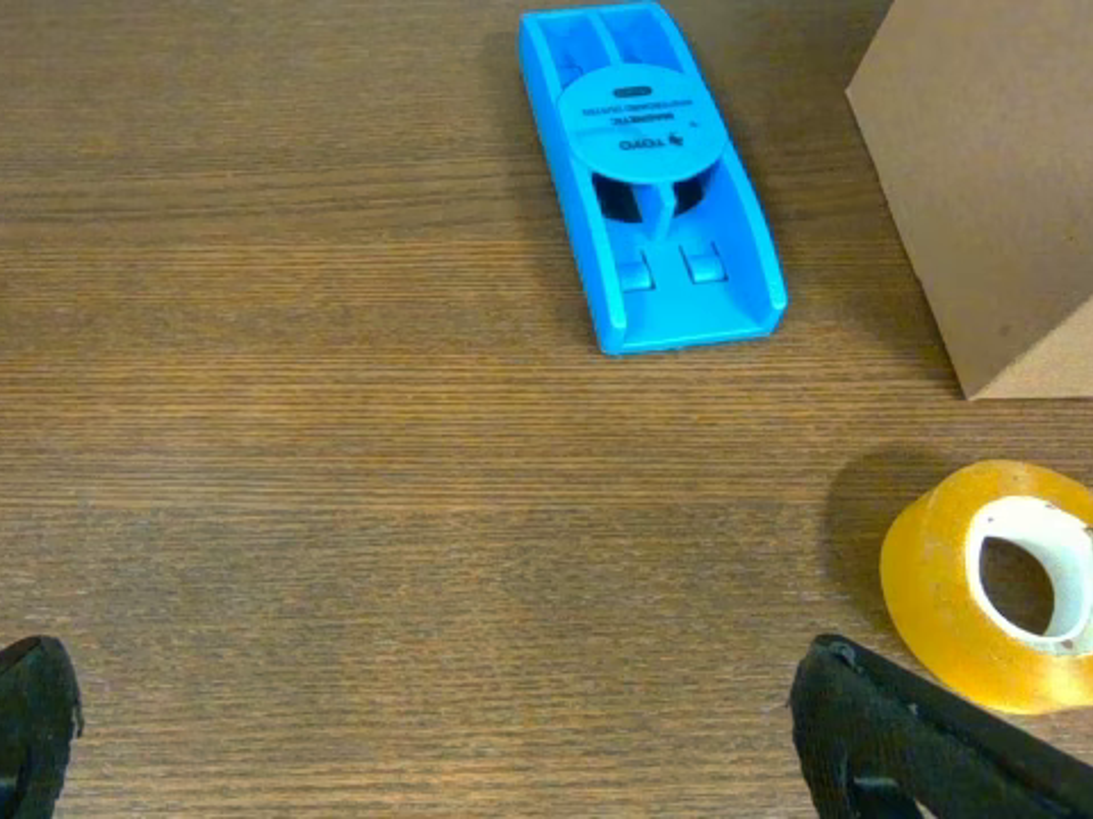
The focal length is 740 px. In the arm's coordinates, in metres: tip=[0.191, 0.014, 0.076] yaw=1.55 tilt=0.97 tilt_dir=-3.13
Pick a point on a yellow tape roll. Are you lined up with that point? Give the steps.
Yellow tape roll: pixel (1087, 663)
Where the gripper would land, going straight down: (454, 741)
Offset right in the picture ≈ 0.138 m
Offset up in the picture ≈ 0.015 m
Picture right, in the arm's axes = (cos(yaw), sin(yaw)) = (cos(1.55), sin(1.55)) = (0.021, 1.000)
Picture up, in the arm's axes = (-sin(yaw), cos(yaw)) = (-1.000, 0.021)
Move = offset right × picture right + offset up × picture up = 0.138 × (0.021, 1.000) + 0.015 × (-1.000, 0.021) = (-0.012, 0.138) m
Goal = tip + move = (0.191, 0.014) + (-0.012, 0.138) = (0.179, 0.152) m
Length of the move = √((-0.012)² + 0.138²) = 0.139 m
Lined up (within 0.02 m)? 0.139 ≥ 0.02, so no
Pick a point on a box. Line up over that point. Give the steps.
Box: pixel (1012, 89)
Where the gripper would land, going straight down: (454, 741)
Offset right in the picture ≈ 0.149 m
Offset up in the picture ≈ 0.155 m
Picture right, in the arm's axes = (cos(yaw), sin(yaw)) = (cos(1.55), sin(1.55)) = (0.021, 1.000)
Picture up, in the arm's axes = (-sin(yaw), cos(yaw)) = (-1.000, 0.021)
Move = offset right × picture right + offset up × picture up = 0.149 × (0.021, 1.000) + 0.155 × (-1.000, 0.021) = (-0.152, 0.152) m
Goal = tip + move = (0.191, 0.014) + (-0.152, 0.152) = (0.039, 0.166) m
Length of the move = √((-0.152)² + 0.152²) = 0.215 m
Lined up already (within 0.02 m)? 0.215 ≥ 0.02, so no
